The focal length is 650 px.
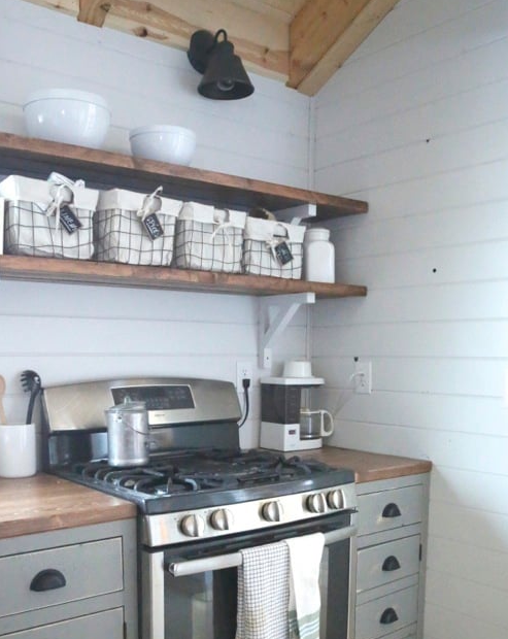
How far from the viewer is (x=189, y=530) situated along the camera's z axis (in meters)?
1.62

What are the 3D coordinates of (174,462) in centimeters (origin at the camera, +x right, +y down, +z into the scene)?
(-27, 48, 215)

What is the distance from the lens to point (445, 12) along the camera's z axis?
246 cm

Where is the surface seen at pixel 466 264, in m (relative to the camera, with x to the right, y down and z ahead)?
(0.74, -0.19, 2.33)

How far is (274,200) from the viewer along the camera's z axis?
2.49 metres

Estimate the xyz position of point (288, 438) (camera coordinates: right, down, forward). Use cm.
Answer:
(13, 48, 255)

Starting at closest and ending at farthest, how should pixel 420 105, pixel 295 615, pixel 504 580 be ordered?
1. pixel 295 615
2. pixel 504 580
3. pixel 420 105

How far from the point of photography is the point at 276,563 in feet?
5.73

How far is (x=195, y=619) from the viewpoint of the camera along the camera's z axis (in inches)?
64.9

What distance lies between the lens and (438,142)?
2.45 metres

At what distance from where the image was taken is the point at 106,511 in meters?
1.55

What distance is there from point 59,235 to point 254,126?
1200 millimetres

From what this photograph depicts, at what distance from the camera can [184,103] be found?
253cm

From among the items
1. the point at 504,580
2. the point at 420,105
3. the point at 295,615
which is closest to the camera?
the point at 295,615

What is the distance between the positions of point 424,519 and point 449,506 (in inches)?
4.6

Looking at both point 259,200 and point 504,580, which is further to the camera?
point 259,200

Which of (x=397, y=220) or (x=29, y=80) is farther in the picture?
(x=397, y=220)

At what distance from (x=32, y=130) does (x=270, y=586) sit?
1.46 meters

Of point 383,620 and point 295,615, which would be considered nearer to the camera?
point 295,615

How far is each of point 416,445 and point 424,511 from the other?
24 cm

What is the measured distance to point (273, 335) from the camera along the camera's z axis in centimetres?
268

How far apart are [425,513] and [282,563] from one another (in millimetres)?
827

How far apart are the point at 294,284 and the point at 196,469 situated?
0.77m
